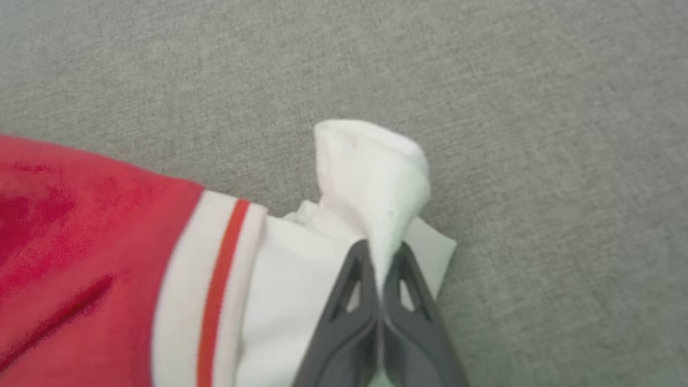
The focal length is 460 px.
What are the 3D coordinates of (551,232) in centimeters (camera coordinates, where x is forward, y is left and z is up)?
(13.5, -6.4, -1.2)

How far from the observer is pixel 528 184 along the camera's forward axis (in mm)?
145

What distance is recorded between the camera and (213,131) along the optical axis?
0.185 m

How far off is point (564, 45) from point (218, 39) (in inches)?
5.84

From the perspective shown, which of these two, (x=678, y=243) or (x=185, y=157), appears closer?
(x=678, y=243)

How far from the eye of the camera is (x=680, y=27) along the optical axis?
0.531ft

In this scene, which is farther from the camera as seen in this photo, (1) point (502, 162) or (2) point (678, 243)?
(1) point (502, 162)

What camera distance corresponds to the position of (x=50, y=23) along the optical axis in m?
0.265

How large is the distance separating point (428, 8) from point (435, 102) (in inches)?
2.03

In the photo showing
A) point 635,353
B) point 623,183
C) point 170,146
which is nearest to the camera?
point 635,353

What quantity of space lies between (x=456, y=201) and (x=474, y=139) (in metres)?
0.025

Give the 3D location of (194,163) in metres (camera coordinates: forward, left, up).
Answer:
(0.178, 0.057, 0.011)

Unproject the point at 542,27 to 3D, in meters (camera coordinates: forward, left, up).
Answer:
(0.177, -0.078, 0.066)

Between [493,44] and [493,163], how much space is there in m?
0.055

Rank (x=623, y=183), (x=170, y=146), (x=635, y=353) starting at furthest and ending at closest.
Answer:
(x=170, y=146), (x=623, y=183), (x=635, y=353)

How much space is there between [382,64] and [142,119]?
10.3 cm

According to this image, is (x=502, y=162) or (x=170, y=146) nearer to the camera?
(x=502, y=162)

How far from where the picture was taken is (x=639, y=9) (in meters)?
0.171

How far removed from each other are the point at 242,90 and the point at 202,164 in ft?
0.122

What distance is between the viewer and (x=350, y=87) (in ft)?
0.596

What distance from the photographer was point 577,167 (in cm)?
14.3

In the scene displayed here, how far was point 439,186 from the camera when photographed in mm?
152

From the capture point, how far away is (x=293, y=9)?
0.703ft
